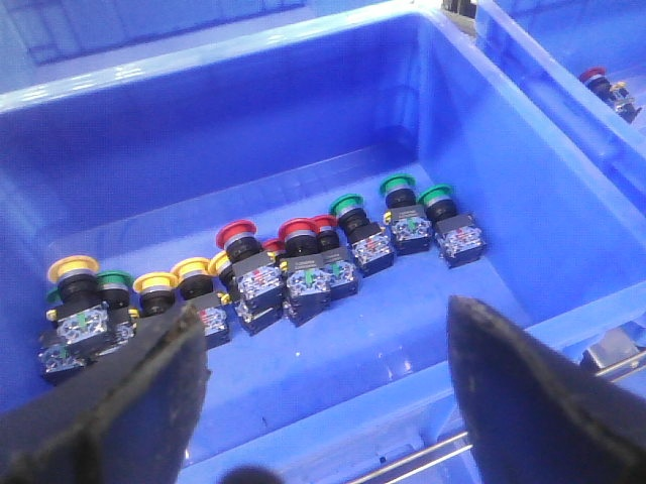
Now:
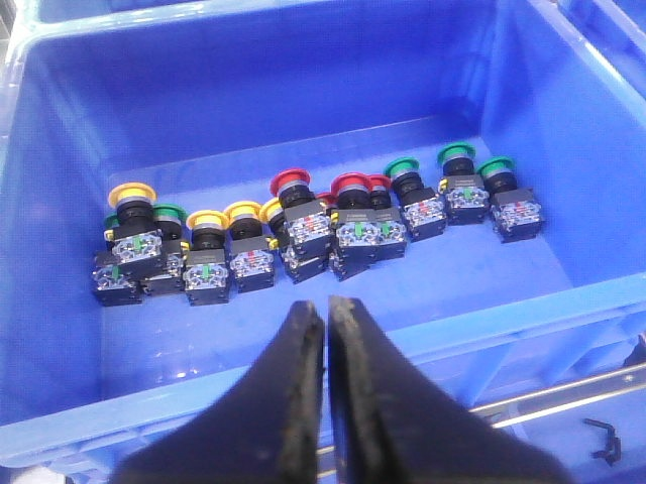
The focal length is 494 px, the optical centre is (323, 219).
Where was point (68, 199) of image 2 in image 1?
[4, 283]
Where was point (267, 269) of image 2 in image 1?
[221, 327]
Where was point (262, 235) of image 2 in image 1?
[214, 291]
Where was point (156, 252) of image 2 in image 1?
[103, 328]
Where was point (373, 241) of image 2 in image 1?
[324, 287]
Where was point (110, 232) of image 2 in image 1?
[53, 312]
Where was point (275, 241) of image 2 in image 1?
[226, 296]
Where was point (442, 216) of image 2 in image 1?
[389, 250]
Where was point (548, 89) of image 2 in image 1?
[474, 121]
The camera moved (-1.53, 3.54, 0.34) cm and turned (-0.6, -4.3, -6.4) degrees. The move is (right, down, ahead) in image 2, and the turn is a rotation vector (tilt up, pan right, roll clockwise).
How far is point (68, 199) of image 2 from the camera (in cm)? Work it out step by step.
Same point in image 1: (4, 283)
Lens distortion: small
Without the rotation = (4, 283) rotated by (0.6, 4.3, 6.4) degrees = (50, 243)
Parallax in y = 243 - 199 = 44 px
Pixels from centre = 243 - 219 = 24 px
Depth = (focal length × move down - pixels from centre × move ahead) / parallax = (494 × 3.54 - 24 × 0.34) / 44 = (1748.76 - 8.16) / 44 = 1740.6 / 44 = 39.6 cm
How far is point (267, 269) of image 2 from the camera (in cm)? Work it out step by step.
Same point in image 1: (221, 327)
Lens distortion: small
Without the rotation = (221, 327) rotated by (0.6, 4.3, 6.4) degrees = (248, 310)
Parallax in y = 310 - 269 = 41 px
Pixels from centre = 310 - 219 = 91 px
Depth = (focal length × move down - pixels from centre × move ahead) / parallax = (494 × 3.54 - 91 × 0.34) / 41 = (1748.76 - 30.94) / 41 = 1717.82 / 41 = 41.9 cm
